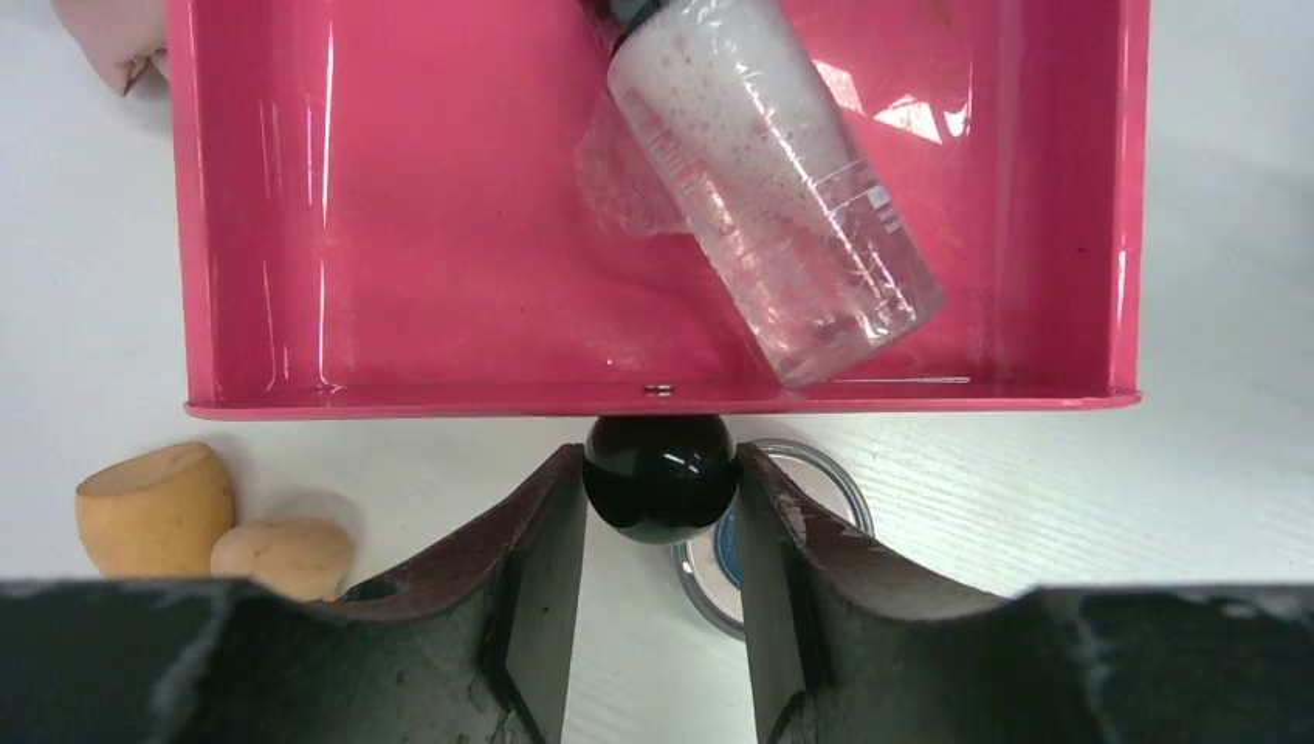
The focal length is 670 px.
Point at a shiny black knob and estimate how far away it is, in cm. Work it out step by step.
Position in the image: (659, 458)
Edges: (660, 417), (660, 543)
Size in pixels = 543 - 417 = 126 px
Physical size ≈ 2.5 cm
Depth = focal length × physical size / size in pixels = 670 × 2.5 / 126 = 13.3 cm
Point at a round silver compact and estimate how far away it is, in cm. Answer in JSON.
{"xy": [704, 557], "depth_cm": 20.9}
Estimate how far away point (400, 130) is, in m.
0.147
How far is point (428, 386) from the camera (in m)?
0.145
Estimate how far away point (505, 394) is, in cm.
13.4
